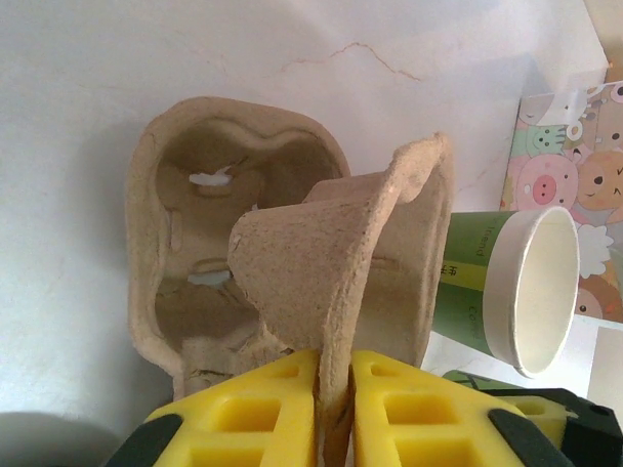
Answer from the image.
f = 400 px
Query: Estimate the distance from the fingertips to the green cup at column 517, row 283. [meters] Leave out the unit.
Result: 0.114
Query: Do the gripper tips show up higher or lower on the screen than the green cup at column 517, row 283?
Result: lower
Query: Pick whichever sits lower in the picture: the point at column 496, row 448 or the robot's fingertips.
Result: the point at column 496, row 448
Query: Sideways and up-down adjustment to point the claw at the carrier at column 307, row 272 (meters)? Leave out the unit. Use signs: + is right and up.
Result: (-0.007, +0.018)
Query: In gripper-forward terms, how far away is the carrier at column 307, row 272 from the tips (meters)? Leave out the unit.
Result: 0.013
